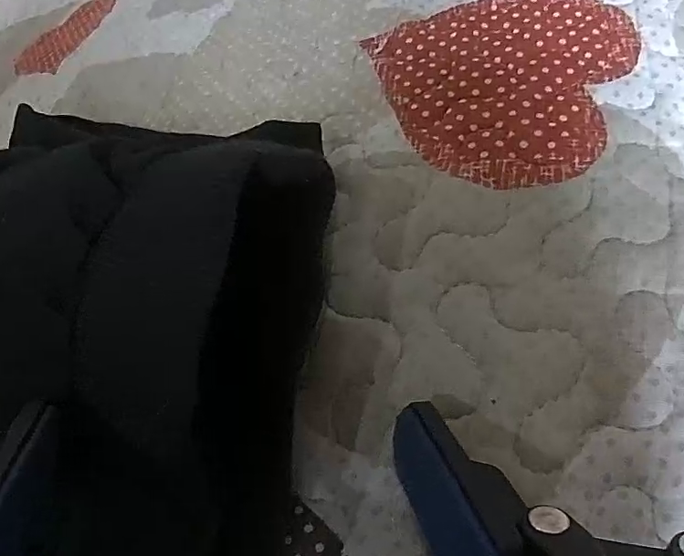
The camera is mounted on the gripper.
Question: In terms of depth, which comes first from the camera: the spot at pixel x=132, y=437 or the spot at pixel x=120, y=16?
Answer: The spot at pixel x=132, y=437

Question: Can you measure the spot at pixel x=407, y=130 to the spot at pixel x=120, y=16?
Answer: 23.2cm

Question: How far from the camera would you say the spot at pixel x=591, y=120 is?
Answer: 14.7cm

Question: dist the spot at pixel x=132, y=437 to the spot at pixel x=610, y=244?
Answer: 12.0cm

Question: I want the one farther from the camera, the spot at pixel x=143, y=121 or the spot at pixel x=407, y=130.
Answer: The spot at pixel x=143, y=121

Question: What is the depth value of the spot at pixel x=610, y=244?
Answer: 13.1cm

